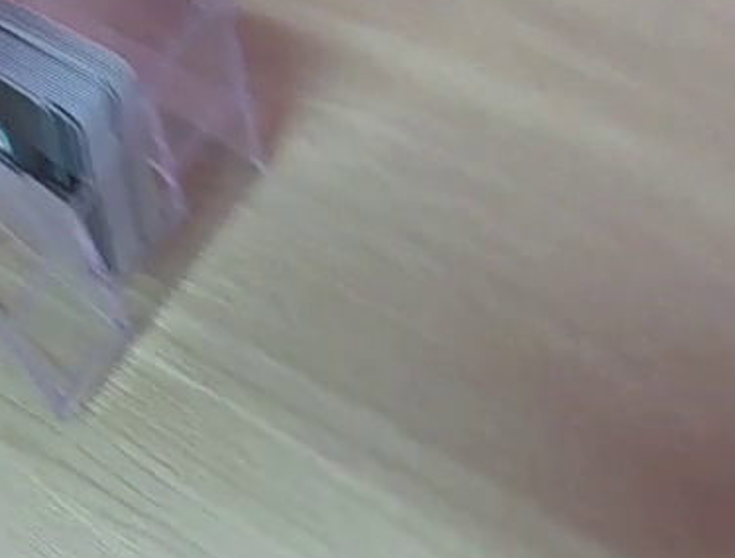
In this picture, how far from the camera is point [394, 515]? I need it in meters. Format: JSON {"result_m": 0.197}
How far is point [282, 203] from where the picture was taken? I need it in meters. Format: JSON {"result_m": 0.232}
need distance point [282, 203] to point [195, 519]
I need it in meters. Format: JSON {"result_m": 0.090}
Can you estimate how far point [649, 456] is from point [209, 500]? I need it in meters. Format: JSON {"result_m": 0.113}
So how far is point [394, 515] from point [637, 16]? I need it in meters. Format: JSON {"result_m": 0.157}
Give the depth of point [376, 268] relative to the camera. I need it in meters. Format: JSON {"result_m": 0.219}
